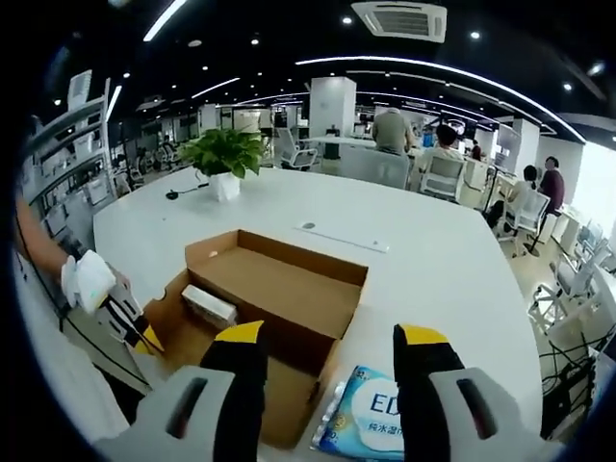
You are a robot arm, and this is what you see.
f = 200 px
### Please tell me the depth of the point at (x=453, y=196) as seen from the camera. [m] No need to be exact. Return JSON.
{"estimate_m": 2.05}

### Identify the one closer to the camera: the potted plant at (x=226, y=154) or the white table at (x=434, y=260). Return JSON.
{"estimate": "white table"}

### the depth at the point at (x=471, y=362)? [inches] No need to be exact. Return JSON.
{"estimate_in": 10}

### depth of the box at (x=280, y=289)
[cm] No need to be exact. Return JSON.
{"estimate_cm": 31}

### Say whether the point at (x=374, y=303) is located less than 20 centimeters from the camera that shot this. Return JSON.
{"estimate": false}

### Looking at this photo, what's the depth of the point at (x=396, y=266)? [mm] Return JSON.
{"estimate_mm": 485}

